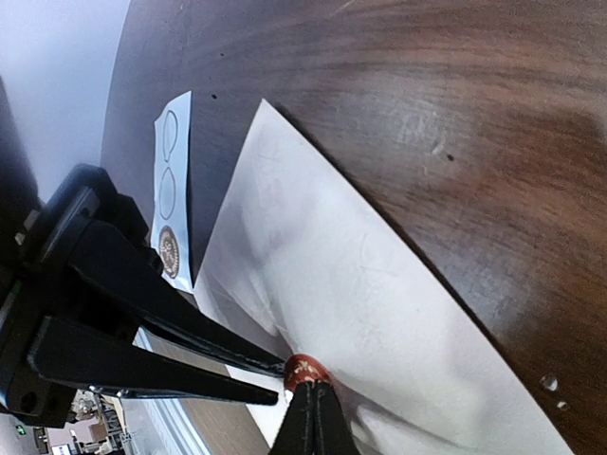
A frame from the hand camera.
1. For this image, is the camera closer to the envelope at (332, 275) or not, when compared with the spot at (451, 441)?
No.
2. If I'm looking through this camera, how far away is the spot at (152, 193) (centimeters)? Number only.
22.1
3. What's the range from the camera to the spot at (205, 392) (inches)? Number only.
3.3
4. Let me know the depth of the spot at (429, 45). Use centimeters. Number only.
6.5
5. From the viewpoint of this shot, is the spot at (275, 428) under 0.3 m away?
Yes.
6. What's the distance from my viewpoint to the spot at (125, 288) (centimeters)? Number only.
8.6
